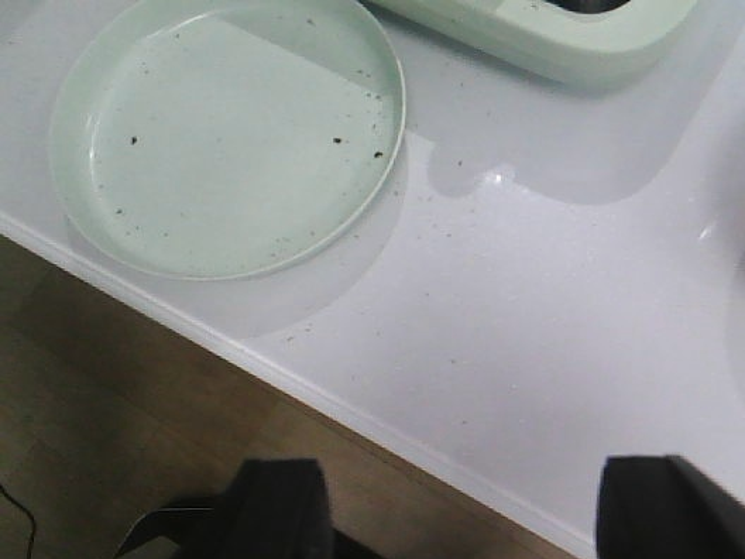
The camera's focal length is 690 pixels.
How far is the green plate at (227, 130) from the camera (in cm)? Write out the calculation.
Physical size ≈ 18.2 cm
Opposite edges: (50, 139), (400, 139)
Apparent size = 400 - 50 = 350 px
Depth = focal length × physical size / apparent size = 690 × 18.2 / 350 = 35.9 cm
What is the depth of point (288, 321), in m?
0.342
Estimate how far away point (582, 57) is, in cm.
31.3
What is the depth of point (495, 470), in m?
0.315
